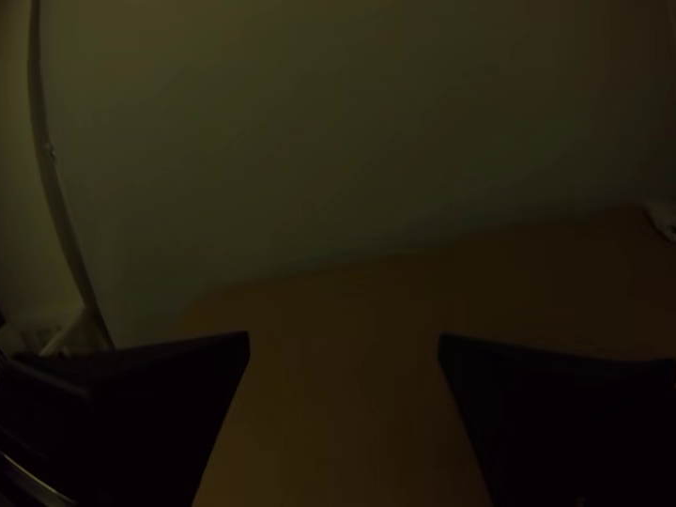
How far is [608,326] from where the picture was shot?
0.27 meters

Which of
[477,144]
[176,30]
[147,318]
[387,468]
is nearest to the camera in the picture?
[387,468]

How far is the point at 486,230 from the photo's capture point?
23.10 inches

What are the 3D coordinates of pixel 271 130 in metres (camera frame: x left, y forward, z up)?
(0.107, 0.492, 0.198)

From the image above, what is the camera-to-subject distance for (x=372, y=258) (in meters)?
0.60

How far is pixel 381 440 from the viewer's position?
235 mm

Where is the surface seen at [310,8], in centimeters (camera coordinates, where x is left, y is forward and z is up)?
(4.6, 40.4, 38.7)

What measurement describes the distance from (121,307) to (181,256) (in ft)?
0.74

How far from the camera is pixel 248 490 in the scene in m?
0.20

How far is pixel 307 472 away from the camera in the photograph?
0.21 meters

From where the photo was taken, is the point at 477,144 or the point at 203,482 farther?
the point at 477,144

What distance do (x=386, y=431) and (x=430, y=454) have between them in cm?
4.5

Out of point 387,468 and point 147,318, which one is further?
point 147,318

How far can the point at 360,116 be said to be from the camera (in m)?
0.49

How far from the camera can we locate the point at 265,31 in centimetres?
41.5

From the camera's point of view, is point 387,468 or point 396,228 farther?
point 396,228

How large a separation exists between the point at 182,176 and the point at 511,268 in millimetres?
554

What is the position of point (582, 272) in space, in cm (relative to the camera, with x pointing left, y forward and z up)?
(-36.2, 38.2, -2.8)

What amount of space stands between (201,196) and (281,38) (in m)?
0.30

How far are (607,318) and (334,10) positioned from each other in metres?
0.58

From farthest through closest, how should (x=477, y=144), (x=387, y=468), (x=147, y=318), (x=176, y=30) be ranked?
(x=147, y=318) > (x=477, y=144) > (x=176, y=30) > (x=387, y=468)

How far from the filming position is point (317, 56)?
0.44 m

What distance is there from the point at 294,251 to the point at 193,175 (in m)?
0.23
